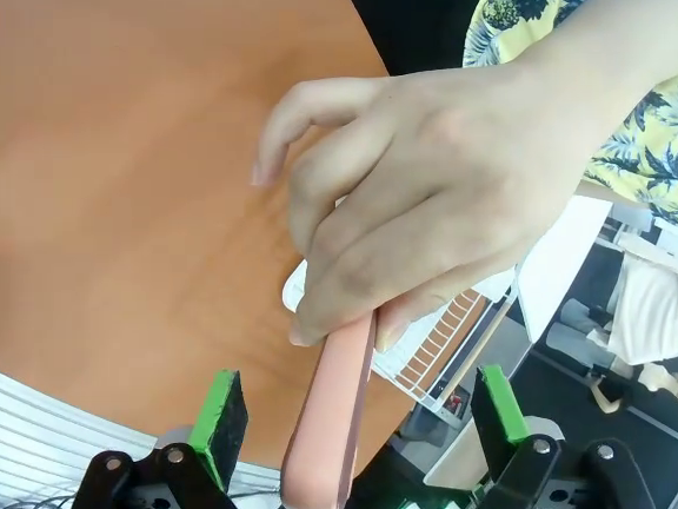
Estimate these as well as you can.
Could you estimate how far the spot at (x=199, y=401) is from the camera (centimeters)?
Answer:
Approximately 56.0 centimeters.
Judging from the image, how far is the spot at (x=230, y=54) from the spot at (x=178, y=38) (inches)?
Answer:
Somewhere around 2.5 inches.
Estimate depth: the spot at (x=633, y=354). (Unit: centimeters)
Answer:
Maybe 164.6 centimeters.
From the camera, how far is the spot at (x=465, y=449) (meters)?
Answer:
Approximately 1.802 meters.
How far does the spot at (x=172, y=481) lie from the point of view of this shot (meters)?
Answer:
Around 0.088 meters.
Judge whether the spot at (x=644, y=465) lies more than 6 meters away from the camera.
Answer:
no
